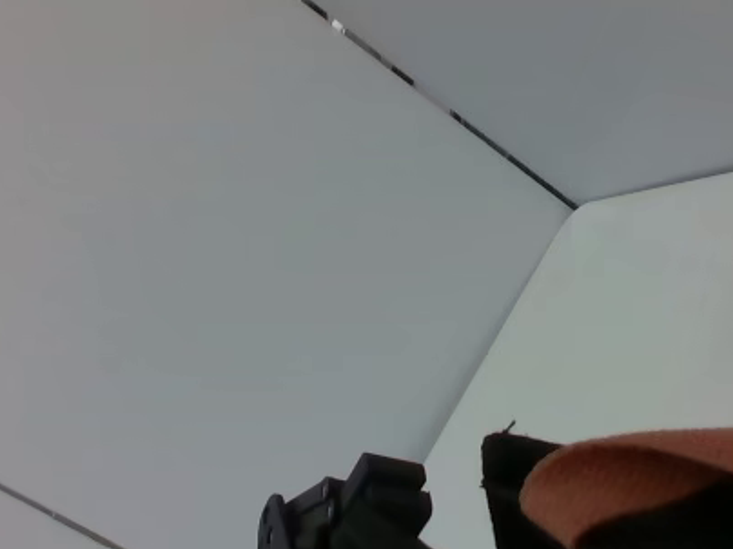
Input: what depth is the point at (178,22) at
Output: About 80.1 centimeters.
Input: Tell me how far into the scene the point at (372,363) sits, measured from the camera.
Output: Around 83.8 centimeters.
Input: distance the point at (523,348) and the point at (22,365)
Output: I get 34.9 centimeters.
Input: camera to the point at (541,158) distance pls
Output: Close to 83.6 centimeters.
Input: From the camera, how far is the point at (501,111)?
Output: Around 80.3 centimeters.
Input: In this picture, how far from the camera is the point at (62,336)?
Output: The camera is 77.5 centimeters from the point at (62,336).
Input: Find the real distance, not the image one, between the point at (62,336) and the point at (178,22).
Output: approx 23.5 centimeters
